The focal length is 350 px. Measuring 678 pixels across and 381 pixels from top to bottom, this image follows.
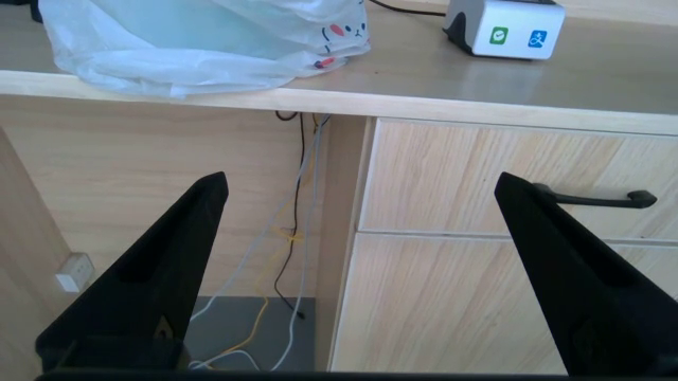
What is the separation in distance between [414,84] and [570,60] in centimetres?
25.5

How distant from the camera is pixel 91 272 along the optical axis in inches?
42.40

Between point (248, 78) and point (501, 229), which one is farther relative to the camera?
point (501, 229)

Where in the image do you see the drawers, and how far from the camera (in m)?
[456,182], 0.333 m

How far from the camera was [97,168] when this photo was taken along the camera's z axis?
84.6 cm

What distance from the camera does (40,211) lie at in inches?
34.97

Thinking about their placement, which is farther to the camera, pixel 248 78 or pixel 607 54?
pixel 607 54

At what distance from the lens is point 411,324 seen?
19.42 inches

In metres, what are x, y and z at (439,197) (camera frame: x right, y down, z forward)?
(0.103, -0.004, 0.345)

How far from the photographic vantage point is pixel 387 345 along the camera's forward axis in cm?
52.8

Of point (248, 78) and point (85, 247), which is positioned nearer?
point (248, 78)

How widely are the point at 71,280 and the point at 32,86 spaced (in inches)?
38.42

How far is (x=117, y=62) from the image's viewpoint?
0.218m

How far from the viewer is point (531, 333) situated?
0.538m

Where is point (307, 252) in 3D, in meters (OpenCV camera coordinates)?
(-0.086, 0.152, 1.034)

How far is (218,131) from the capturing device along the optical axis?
2.603 ft

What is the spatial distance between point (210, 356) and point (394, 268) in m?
0.851

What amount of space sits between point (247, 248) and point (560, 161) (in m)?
0.874
